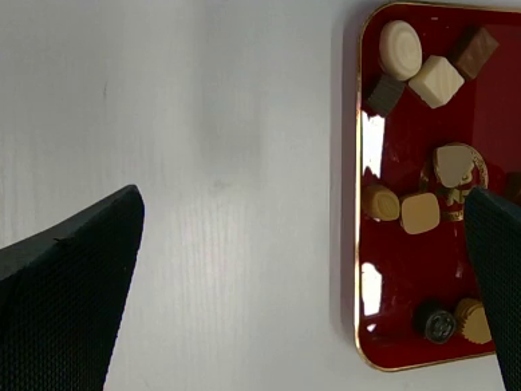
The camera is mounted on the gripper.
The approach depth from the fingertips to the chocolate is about ten centimetres.
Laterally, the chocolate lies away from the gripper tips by seven centimetres right.
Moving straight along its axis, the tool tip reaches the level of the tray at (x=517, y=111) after seventeen centimetres.
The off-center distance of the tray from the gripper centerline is fifteen centimetres right.
